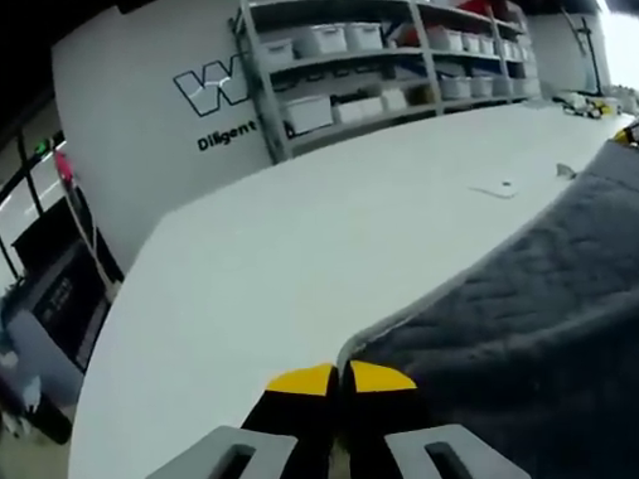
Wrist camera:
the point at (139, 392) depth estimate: 13.2 cm.
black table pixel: Black table not found.
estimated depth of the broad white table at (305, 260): 22.6 cm.
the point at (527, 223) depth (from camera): 17.2 cm.
